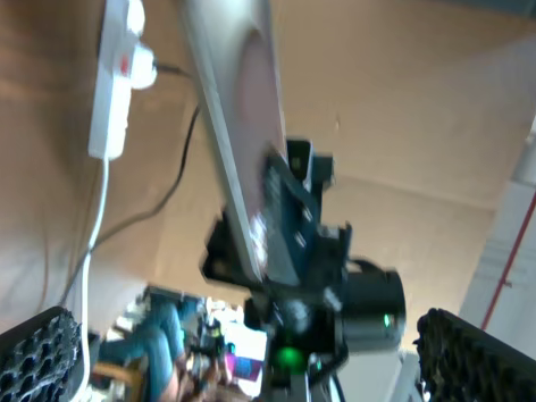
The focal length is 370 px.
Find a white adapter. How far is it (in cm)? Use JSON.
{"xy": [127, 70], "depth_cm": 44.9}
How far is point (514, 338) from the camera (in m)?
2.82
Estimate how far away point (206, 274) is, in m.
0.26
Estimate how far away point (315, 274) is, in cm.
23.4
